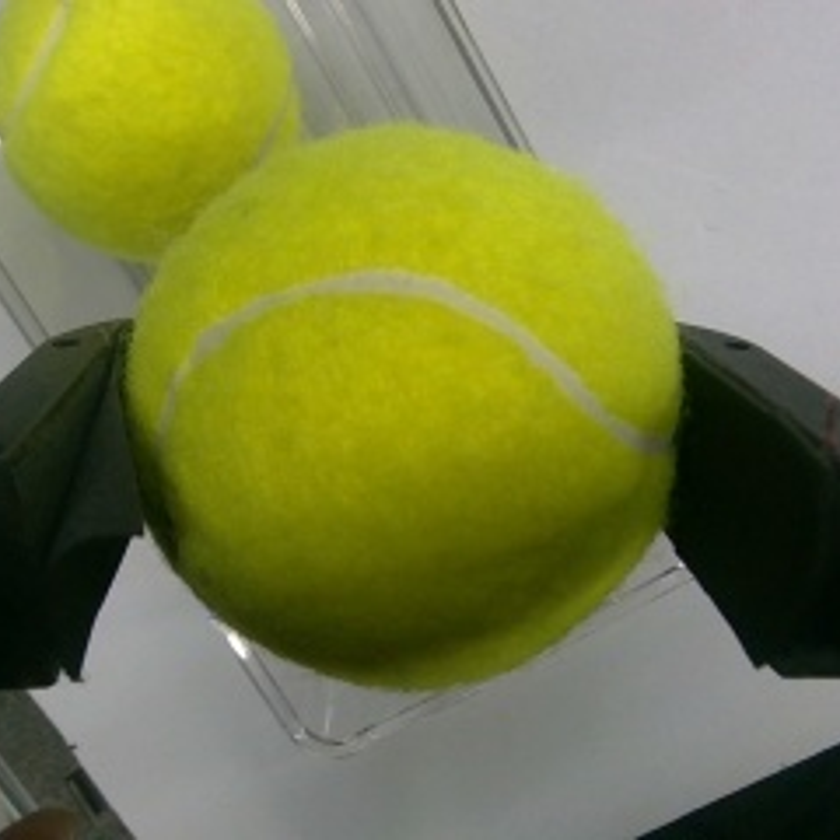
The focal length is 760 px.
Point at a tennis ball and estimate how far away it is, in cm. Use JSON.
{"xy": [404, 369], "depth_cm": 7.7}
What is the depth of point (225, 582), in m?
0.09
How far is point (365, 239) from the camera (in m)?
0.08
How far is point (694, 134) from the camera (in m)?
0.20
